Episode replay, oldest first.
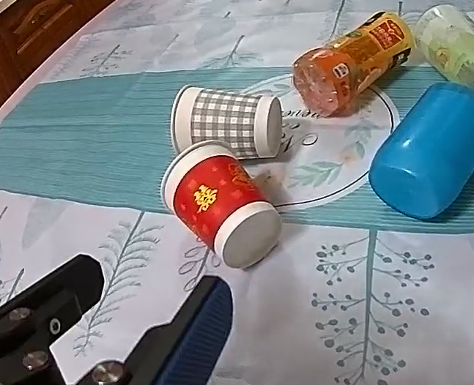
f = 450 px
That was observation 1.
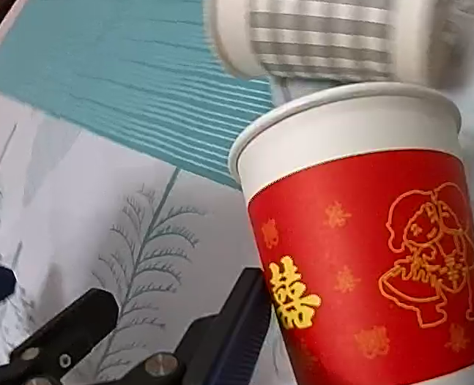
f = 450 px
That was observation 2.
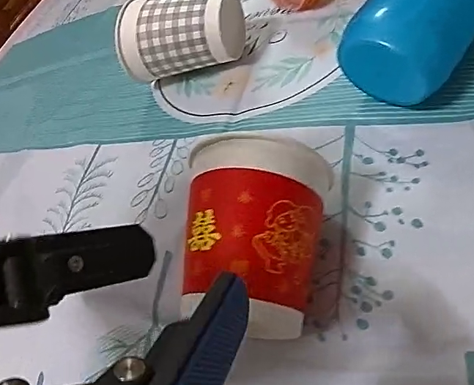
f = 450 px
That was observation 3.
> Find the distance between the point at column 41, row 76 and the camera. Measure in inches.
19.8 inches.
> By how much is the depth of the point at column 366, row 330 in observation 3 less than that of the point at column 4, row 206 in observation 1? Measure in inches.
11.8 inches.
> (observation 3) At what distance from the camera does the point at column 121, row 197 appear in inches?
12.2 inches.
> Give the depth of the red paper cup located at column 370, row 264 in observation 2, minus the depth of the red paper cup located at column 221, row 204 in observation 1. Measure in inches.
-8.6 inches.
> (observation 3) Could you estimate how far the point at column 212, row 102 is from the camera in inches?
12.7 inches.
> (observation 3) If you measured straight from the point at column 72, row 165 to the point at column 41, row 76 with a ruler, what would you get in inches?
8.5 inches.
